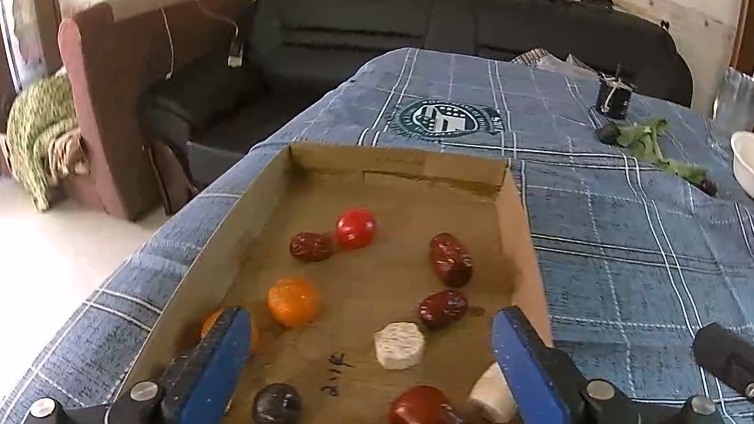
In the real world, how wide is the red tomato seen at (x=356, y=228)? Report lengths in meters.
Around 0.029 meters.
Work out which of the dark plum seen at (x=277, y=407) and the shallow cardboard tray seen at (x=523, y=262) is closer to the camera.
The dark plum.
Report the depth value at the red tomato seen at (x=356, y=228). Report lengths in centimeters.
Around 27.3 centimeters.
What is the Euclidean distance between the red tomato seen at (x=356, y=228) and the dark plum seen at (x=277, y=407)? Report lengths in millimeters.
Around 139 millimeters.
